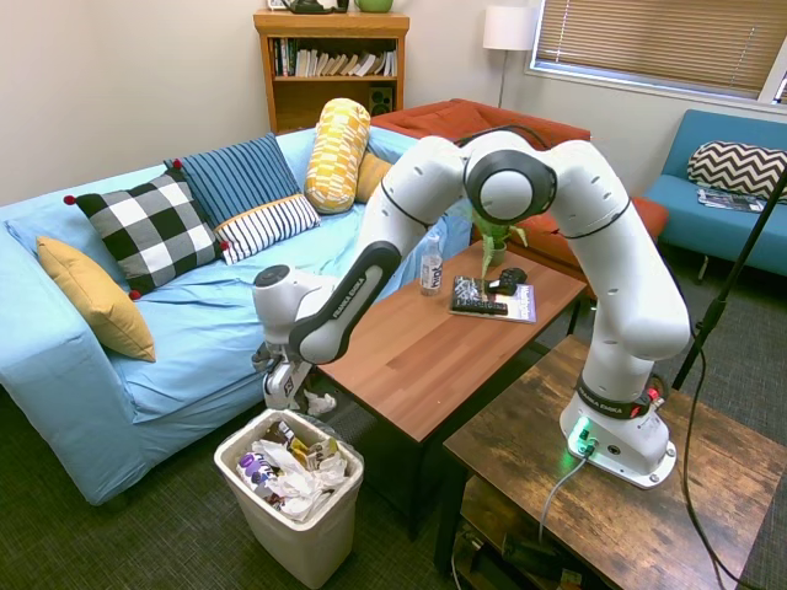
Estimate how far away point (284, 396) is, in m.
0.927
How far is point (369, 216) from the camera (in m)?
0.781
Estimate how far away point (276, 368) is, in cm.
91.2
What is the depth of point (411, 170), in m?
0.738
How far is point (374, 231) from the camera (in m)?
0.764
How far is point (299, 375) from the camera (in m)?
0.979
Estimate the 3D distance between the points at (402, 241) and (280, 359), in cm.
34.4
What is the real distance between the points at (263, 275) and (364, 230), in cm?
21.7
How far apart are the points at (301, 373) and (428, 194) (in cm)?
46.2
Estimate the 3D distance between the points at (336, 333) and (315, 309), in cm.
5.9
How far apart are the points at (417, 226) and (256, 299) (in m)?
0.318
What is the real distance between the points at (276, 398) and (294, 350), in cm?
9.5
